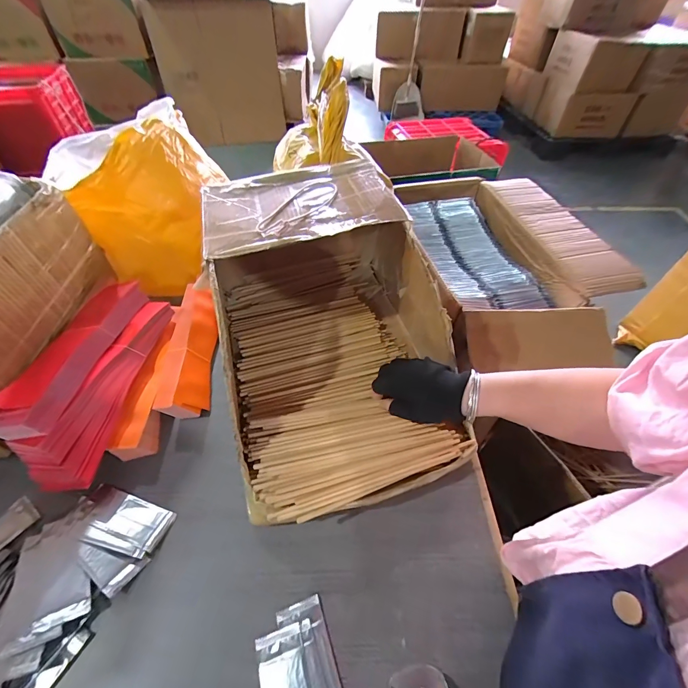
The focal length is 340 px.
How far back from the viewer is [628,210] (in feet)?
6.60

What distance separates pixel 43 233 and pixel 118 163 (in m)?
0.22

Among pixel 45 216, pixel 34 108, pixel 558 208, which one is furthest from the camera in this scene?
pixel 34 108

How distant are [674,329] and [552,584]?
62.77 inches

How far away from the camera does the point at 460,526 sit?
0.42 m

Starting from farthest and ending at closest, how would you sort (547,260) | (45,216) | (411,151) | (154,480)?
(411,151)
(547,260)
(45,216)
(154,480)

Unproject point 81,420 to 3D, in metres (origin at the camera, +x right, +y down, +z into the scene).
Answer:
(-0.347, 0.101, 0.447)

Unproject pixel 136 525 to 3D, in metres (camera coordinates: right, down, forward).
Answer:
(-0.257, 0.225, 0.418)

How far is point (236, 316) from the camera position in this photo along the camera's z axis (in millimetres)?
627

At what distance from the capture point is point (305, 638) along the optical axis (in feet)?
1.15

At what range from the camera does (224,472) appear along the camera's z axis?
1.529ft

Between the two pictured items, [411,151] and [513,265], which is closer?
[513,265]

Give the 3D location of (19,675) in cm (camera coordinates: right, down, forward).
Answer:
(-30.7, 31.4, 32.0)

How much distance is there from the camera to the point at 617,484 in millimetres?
710

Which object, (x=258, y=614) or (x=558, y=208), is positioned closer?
(x=258, y=614)

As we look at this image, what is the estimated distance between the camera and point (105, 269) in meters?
0.67

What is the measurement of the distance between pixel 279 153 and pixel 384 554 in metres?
0.87

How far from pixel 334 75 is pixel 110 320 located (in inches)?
33.26

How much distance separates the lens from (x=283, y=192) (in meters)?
0.54

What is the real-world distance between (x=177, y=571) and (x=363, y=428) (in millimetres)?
271

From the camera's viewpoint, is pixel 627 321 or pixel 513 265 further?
pixel 627 321

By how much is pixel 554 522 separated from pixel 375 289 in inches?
18.86

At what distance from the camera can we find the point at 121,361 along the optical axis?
51.1 cm
